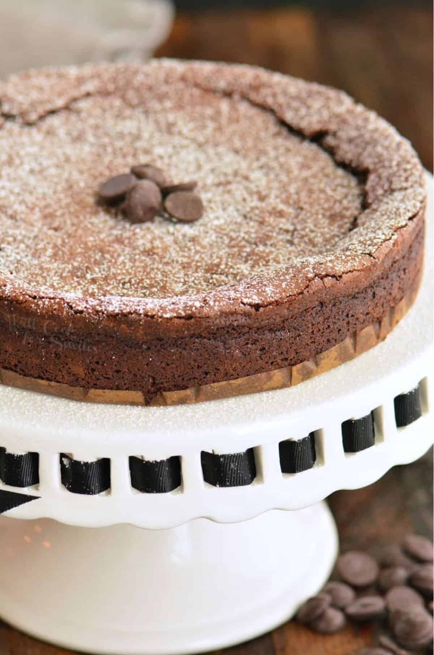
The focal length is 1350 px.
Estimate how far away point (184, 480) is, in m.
0.475
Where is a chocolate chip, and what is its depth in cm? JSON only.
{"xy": [142, 202], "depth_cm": 53.3}
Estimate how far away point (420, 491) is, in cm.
65.0
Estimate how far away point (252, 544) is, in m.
0.583
